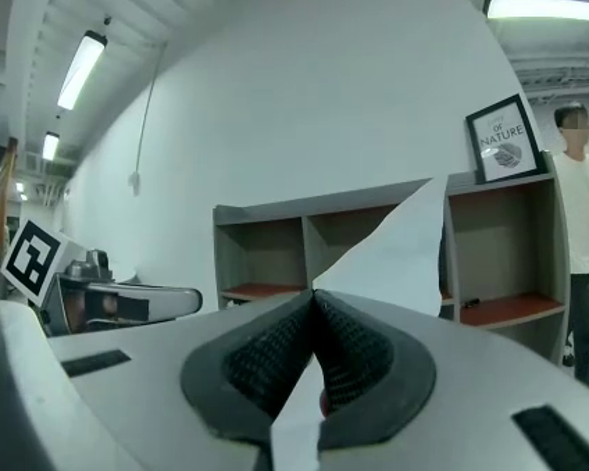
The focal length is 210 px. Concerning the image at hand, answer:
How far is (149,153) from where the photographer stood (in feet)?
3.755

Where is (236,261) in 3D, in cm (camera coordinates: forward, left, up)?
(71.0, 19.3, -9.1)

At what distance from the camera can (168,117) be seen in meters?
1.046

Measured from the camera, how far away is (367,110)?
52.0 cm

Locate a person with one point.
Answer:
[585,229]

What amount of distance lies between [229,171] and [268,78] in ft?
1.348

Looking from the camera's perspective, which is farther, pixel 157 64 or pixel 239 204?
pixel 157 64

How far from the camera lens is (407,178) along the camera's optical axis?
1.595ft

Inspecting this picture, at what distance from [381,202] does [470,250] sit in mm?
279

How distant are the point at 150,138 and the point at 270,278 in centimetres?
122.8

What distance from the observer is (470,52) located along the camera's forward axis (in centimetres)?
34.1

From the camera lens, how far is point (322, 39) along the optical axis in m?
0.566

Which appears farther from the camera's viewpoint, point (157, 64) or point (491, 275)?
point (157, 64)

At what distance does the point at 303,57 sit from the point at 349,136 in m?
0.404

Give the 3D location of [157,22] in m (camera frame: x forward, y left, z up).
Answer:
(0.988, 1.179, 1.588)

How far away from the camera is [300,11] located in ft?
1.979

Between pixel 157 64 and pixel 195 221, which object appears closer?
pixel 195 221

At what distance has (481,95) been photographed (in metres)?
0.356
